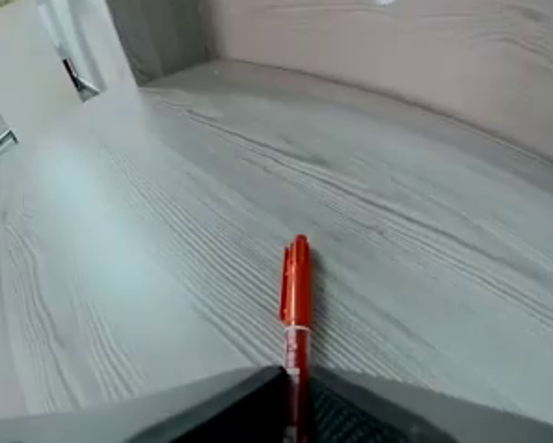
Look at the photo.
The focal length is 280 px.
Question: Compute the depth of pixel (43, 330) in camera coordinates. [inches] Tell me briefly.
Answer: The estimated depth of pixel (43, 330) from the camera is 6.1 inches.

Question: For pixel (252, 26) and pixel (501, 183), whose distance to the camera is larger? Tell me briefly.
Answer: Between pixel (252, 26) and pixel (501, 183), the object deeper in the scene is pixel (252, 26).

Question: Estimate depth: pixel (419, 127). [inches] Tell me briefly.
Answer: The camera sees pixel (419, 127) at a depth of 9.2 inches.

